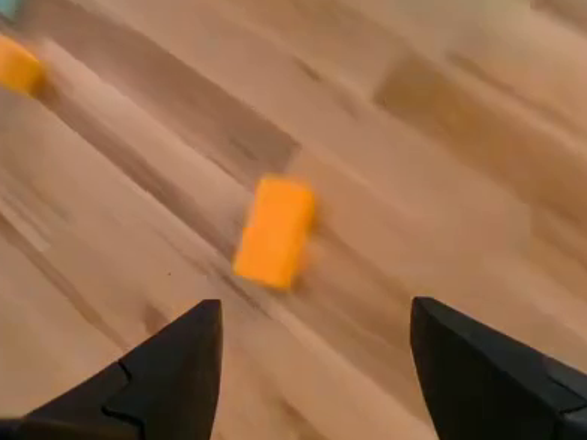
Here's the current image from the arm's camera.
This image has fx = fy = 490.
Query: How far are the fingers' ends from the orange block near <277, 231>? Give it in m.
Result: 0.171 m
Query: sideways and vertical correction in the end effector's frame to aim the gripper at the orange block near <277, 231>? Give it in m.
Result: 0.010 m to the left and 0.040 m down
